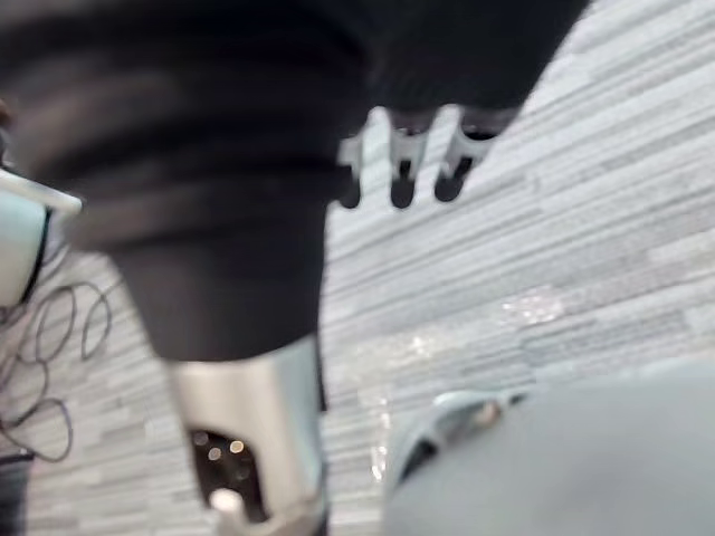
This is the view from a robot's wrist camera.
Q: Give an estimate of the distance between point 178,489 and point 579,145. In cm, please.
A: Approx. 108 cm
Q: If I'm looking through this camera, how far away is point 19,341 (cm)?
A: Approx. 129 cm
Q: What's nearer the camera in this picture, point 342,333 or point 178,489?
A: Point 342,333
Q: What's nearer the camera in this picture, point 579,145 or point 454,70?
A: Point 454,70
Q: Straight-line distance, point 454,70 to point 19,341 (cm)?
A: Approx. 179 cm
